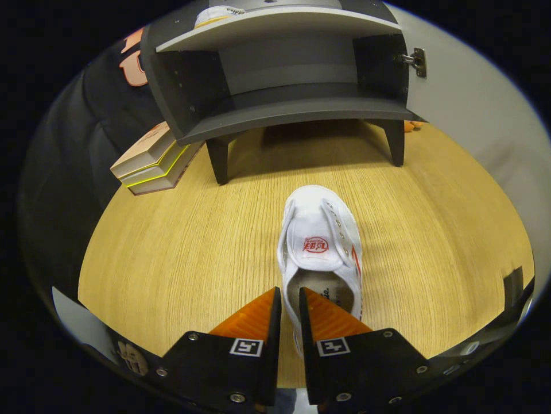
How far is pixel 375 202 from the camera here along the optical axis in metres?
0.237

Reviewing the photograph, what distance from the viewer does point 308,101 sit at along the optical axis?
23.5 centimetres

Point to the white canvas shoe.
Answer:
[321, 247]

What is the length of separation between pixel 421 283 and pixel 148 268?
35.9 centimetres

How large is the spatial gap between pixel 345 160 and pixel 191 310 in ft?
1.164

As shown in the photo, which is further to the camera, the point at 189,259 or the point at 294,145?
the point at 294,145

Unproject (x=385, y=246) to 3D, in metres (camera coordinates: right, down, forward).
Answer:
(0.127, 0.051, 0.186)

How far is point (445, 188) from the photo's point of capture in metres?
0.227

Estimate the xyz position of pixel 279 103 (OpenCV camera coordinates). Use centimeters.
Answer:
(0.3, -17.8, 24.4)

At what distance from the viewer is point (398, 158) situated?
26.9cm

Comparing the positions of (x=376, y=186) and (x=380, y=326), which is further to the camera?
(x=376, y=186)

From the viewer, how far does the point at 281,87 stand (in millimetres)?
355

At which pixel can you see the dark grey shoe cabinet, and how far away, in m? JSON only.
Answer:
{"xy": [283, 109], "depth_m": 0.220}

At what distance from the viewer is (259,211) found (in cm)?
26.3

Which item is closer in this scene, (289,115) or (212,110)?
(289,115)

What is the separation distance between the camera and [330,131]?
39.7 centimetres

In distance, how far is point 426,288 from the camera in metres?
0.134

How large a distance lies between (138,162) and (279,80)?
38.6 centimetres

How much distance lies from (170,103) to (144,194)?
0.295 meters
